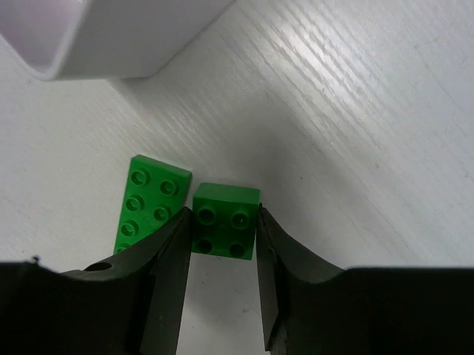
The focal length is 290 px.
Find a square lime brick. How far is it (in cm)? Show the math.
Position in the image: (224, 208)
Endpoints: (219, 255), (228, 186)
Span in pixels = √((228 - 219)² + (255 - 186)²) = 70 px
True span ≈ 3.6 cm
Depth = focal length × true span / span in pixels = 290 × 3.6 / 70 = 14.9 cm
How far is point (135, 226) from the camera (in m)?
0.162
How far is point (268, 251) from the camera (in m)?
0.089
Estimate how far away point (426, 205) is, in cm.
14.8
